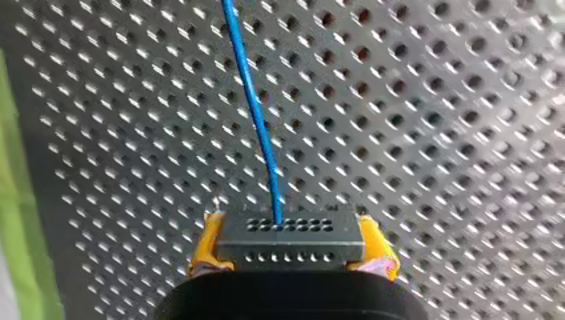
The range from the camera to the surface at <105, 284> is 32.1 cm.
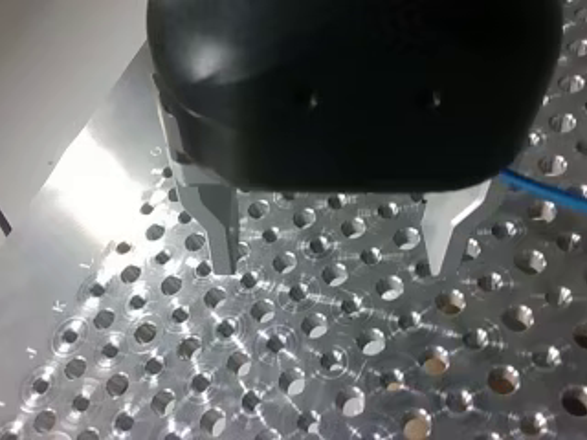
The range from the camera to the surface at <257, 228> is 21.6 cm.
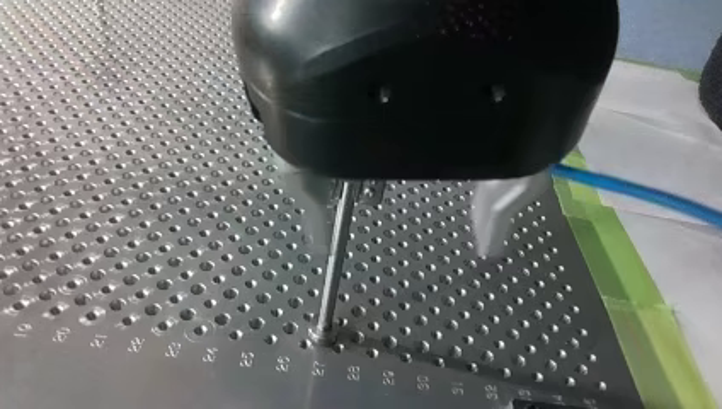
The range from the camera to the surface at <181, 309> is 30.6 cm.
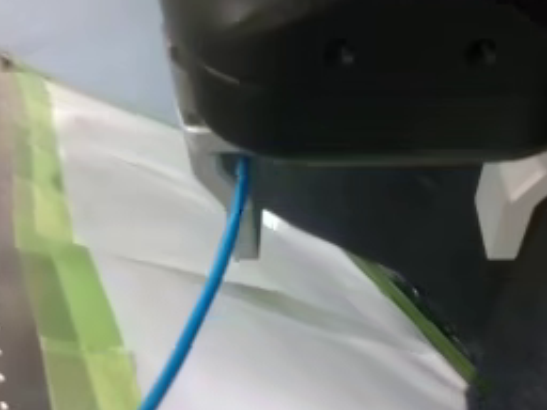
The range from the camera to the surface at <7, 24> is 90.9 cm.
